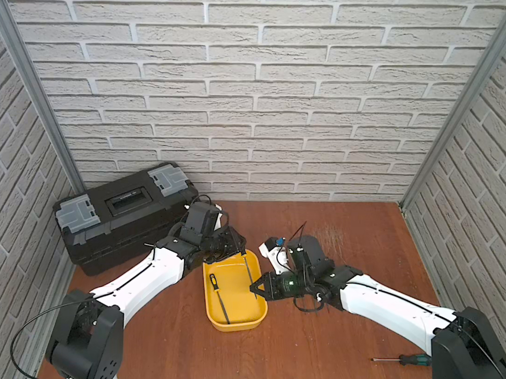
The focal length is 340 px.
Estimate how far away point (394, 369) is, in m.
0.86
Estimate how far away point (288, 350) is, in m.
0.89
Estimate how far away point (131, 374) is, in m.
0.85
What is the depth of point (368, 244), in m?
1.11
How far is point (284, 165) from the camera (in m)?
1.15
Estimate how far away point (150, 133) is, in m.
1.05
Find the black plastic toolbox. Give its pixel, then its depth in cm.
(116, 225), 94.1 cm
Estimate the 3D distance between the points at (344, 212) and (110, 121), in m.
0.84
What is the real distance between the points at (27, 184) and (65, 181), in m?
0.23
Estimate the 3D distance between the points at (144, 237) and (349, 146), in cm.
71.4
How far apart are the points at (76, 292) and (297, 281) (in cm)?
44.6
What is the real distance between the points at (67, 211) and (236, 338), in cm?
59.7
